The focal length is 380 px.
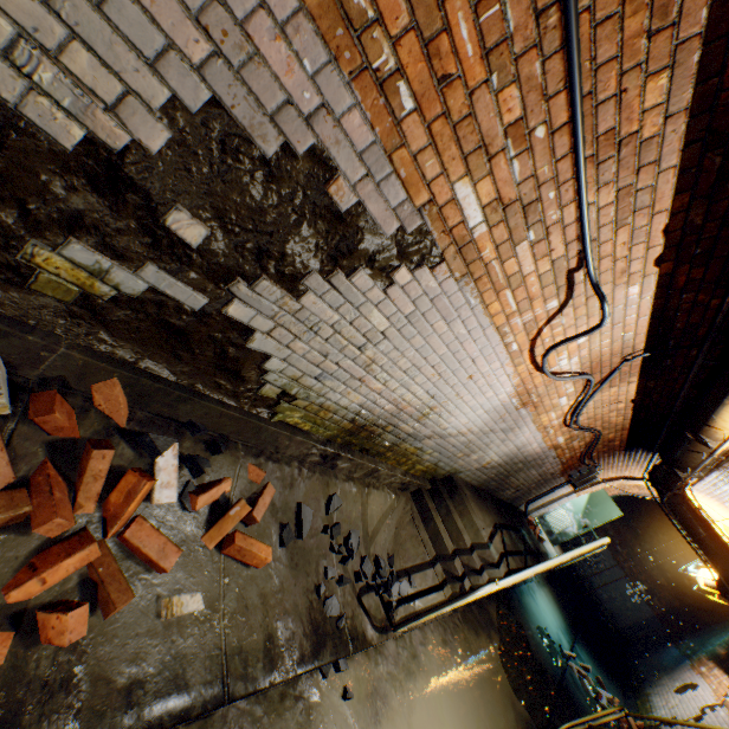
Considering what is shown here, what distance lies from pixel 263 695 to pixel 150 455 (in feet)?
5.32

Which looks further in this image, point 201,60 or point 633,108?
point 633,108

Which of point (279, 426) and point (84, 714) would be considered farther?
point (279, 426)

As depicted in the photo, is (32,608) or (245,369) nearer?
(32,608)

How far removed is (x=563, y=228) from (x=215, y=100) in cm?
188

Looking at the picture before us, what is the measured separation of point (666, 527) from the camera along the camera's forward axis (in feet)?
50.2

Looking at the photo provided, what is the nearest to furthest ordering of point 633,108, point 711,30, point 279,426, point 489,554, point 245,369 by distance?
point 711,30 → point 633,108 → point 245,369 → point 279,426 → point 489,554

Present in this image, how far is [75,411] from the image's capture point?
69.6 inches

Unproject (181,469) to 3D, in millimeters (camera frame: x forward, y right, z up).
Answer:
(2212, -1072, -614)

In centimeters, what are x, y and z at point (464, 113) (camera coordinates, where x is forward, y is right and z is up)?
(150, 40, 100)

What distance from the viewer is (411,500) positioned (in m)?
4.88

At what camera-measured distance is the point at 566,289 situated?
8.72 ft

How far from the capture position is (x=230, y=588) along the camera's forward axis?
7.54 feet

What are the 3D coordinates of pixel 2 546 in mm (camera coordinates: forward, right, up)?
(1491, -1432, -720)

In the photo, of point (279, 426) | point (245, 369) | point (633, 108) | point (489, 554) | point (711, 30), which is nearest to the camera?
point (711, 30)

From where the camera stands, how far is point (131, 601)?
5.94 ft

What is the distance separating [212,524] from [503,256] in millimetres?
2393

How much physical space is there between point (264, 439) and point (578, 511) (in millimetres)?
11625

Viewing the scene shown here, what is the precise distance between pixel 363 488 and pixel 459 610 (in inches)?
107

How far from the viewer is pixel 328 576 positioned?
3088 mm

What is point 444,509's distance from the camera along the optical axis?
4.94 m

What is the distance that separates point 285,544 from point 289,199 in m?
2.36

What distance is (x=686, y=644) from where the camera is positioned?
1222 cm
